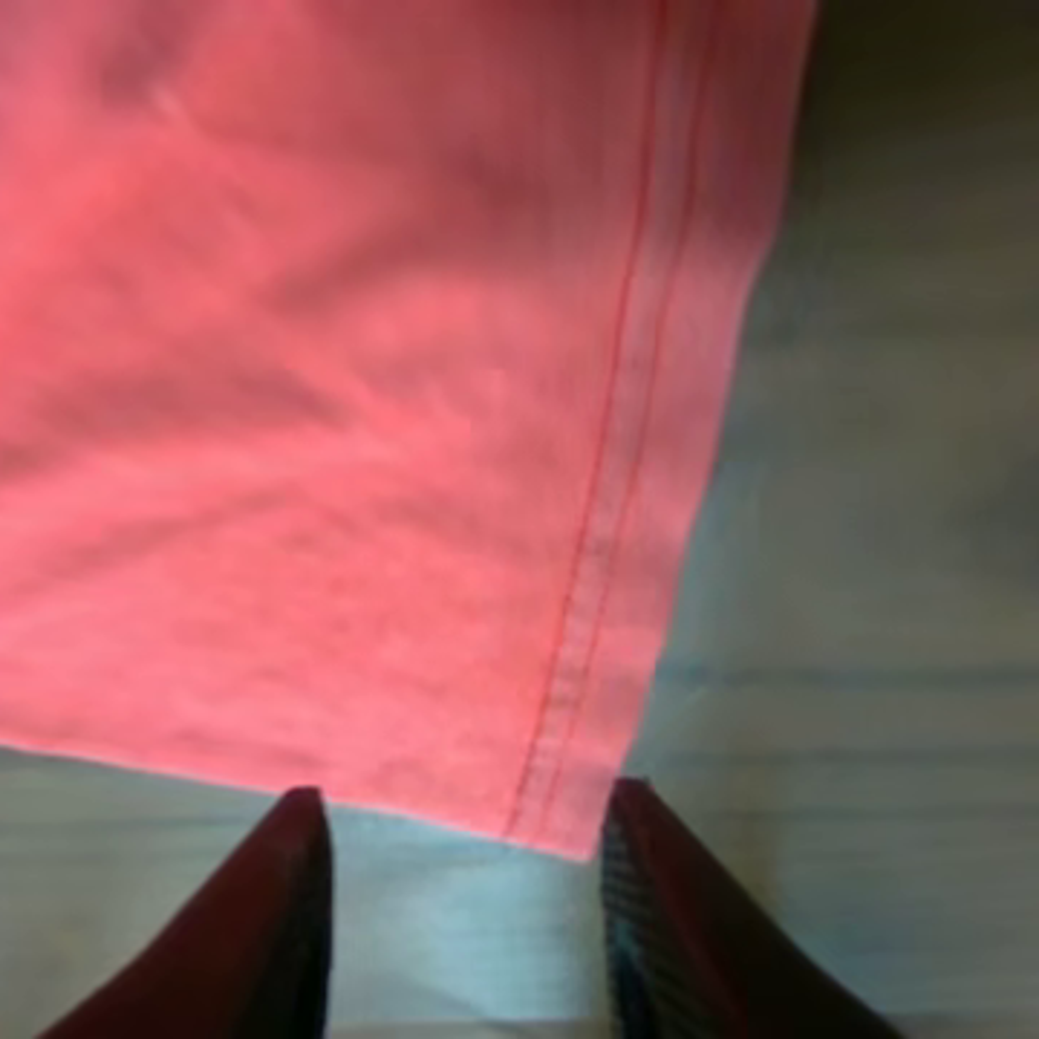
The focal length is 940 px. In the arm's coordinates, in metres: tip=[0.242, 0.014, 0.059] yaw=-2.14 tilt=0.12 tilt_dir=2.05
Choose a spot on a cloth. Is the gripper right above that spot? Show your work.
Cloth: pixel (139, 333)
Going straight down, the gripper lands at: (490, 495)
Offset right in the picture: about -0.057 m
Offset up in the picture: about 0.028 m
Picture right, in the arm's axes = (cos(yaw), sin(yaw)) = (cos(-2.14), sin(-2.14)) = (-0.539, -0.842)
Picture up, in the arm's axes = (-sin(yaw), cos(yaw)) = (0.842, -0.539)
Move = offset right * picture right + offset up * picture up = -0.057 * (-0.539, -0.842) + 0.028 * (0.842, -0.539) = (0.054, 0.033) m
Target = tip + move = (0.242, 0.014) + (0.054, 0.033) = (0.296, 0.047) m
Distance to move = sqrt(0.054^2 + 0.033^2) = 0.063 m
Lined up (within 0.02 m)? 0.063 >= 0.02, so no
